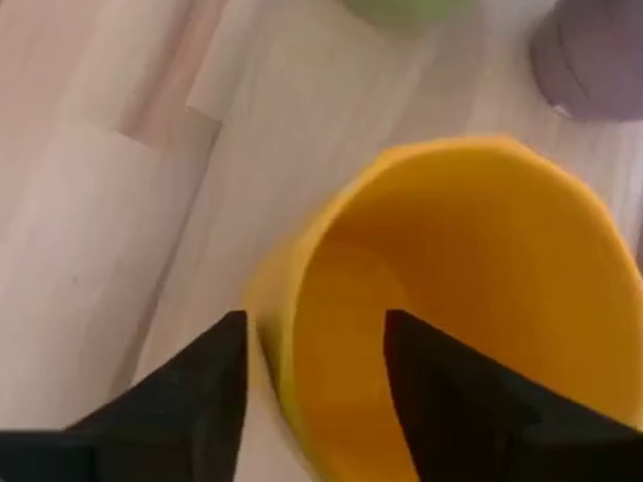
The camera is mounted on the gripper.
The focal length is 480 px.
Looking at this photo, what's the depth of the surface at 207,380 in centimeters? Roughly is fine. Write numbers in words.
Seven centimetres.
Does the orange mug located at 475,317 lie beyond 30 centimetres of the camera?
No.
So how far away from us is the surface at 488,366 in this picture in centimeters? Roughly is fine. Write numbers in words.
Eight centimetres.
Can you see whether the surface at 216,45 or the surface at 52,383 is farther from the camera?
The surface at 216,45.
